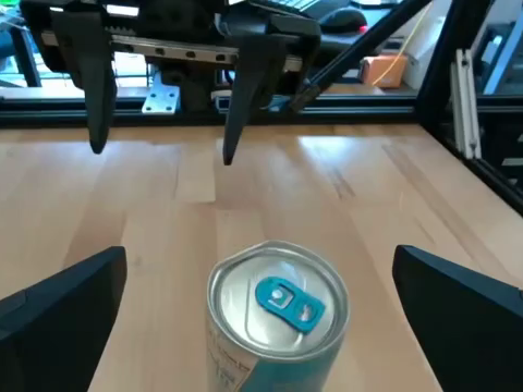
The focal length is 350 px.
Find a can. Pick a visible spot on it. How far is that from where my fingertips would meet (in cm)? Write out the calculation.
Where the fingertips would meet: at (251, 261), depth: about 11.0 cm
Can: at (277, 299), depth: about 12.8 cm
Ahead = object depth - fingertip depth = 12.8 - 11.0 = 1.8 cm
Right of the fingertips: about 1.1 cm
Down from the fingertips: about 1.7 cm
Distance = sqrt(ahead^2 + right^2 + down^2) = sqrt(1.8^2 + 1.1^2 + 1.7^2) = 2.7 cm
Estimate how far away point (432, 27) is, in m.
2.69
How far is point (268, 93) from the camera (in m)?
0.22
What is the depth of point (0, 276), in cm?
30.6
